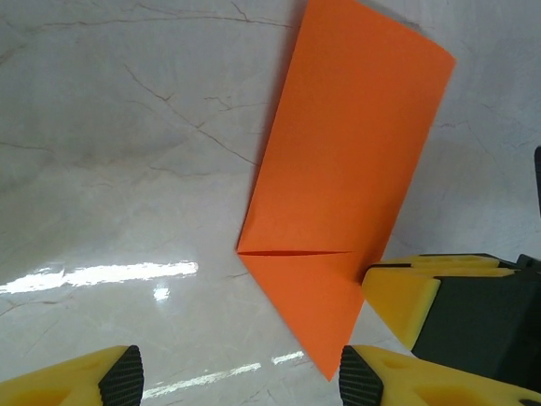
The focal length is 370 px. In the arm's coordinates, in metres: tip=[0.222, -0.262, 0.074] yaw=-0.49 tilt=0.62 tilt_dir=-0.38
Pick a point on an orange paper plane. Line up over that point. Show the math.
Orange paper plane: pixel (367, 79)
Spot straight below the gripper: (149, 272)
Error right in the image ≈ 0.107 m
Error up in the image ≈ 0.066 m
Image right, in the arm's axes = (cos(yaw), sin(yaw)) = (cos(-0.49), sin(-0.49)) = (0.882, -0.471)
Image up, in the arm's axes = (-sin(yaw), cos(yaw)) = (0.471, 0.882)
Move = error right * image right + error up * image up = 0.107 * (0.882, -0.471) + 0.066 * (0.471, 0.882) = (0.125, 0.008) m
Goal = tip + move = (0.222, -0.262) + (0.125, 0.008) = (0.347, -0.254) m
Length of the move = sqrt(0.125^2 + 0.008^2) = 0.125 m
Already lined up (within 0.02 m)? 0.125 >= 0.02, so no
